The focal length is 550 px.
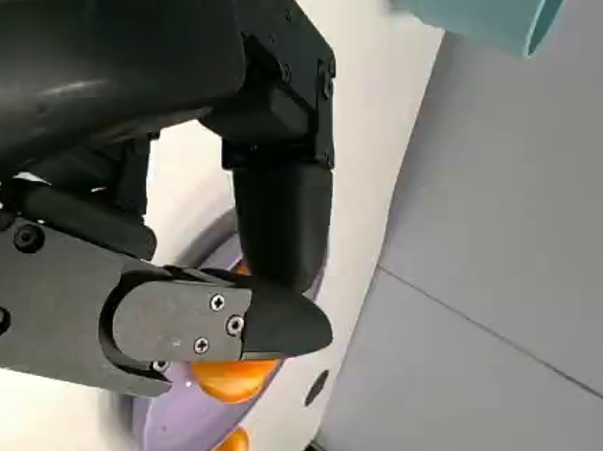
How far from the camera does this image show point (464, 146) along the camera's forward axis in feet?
1.778

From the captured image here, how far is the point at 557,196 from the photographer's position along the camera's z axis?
510 millimetres

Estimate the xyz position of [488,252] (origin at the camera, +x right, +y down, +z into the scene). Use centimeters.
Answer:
(18.7, 2.8, 56.9)

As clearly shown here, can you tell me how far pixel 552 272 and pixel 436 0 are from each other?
30.9cm

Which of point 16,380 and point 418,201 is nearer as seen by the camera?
point 16,380

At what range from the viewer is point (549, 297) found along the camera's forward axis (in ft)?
1.815

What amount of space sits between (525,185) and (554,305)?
0.414 feet

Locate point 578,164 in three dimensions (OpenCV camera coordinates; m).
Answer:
(0.236, -0.052, 0.488)

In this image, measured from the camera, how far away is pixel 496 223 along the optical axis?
21.75 inches

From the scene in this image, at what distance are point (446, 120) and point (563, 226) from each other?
14.4 cm

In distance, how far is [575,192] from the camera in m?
0.498

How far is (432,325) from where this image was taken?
2.122 ft

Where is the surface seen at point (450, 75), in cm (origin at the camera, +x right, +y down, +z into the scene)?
(13.7, -13.9, 52.4)

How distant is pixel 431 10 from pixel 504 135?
20.0 cm

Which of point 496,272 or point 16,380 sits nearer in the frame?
point 16,380

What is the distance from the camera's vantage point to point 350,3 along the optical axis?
12.98 inches

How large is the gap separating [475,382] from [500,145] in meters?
0.283

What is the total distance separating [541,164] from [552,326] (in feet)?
0.556

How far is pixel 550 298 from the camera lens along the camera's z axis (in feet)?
1.815

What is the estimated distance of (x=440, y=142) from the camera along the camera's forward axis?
0.554 metres
